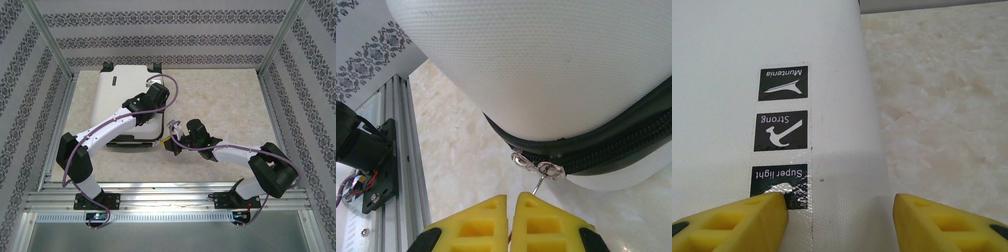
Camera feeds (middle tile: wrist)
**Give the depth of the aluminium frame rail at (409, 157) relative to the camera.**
0.352 m.

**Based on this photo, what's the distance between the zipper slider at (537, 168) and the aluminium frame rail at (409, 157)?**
0.306 m.

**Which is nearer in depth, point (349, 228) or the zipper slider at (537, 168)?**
The zipper slider at (537, 168).

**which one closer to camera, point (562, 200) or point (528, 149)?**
Point (528, 149).

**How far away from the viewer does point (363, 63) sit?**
0.553 m.

